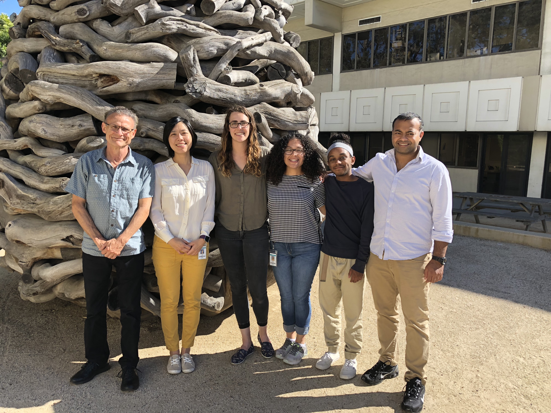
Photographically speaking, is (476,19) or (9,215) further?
(476,19)

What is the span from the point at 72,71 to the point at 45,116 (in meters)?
0.45

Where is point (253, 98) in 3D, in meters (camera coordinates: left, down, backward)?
(0.20, -0.98, -3.80)

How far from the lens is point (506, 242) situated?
7609mm

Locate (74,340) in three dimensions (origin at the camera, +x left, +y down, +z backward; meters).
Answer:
(1.84, 1.23, -3.84)

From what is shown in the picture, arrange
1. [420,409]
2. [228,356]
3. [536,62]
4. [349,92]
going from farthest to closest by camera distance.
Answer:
1. [349,92]
2. [536,62]
3. [228,356]
4. [420,409]

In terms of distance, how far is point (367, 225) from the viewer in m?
3.13

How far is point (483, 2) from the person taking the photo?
11.4 metres

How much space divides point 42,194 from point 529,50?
38.9 ft

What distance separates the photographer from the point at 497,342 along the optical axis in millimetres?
3982

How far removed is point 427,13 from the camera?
12.4 m

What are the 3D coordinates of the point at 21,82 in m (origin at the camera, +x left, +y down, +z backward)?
(2.42, -1.19, -4.00)

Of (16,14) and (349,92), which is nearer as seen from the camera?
(16,14)

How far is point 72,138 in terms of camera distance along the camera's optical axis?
3.57 metres

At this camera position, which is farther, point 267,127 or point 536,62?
point 536,62

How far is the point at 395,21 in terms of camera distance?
13117mm

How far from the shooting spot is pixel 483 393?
320 centimetres

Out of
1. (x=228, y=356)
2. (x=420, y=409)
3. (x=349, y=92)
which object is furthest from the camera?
(x=349, y=92)

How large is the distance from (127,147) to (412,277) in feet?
7.42

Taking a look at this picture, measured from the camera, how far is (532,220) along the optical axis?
8055 mm

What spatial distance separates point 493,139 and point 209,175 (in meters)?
10.8

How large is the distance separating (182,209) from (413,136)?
1.76 meters

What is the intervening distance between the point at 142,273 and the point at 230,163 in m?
1.08
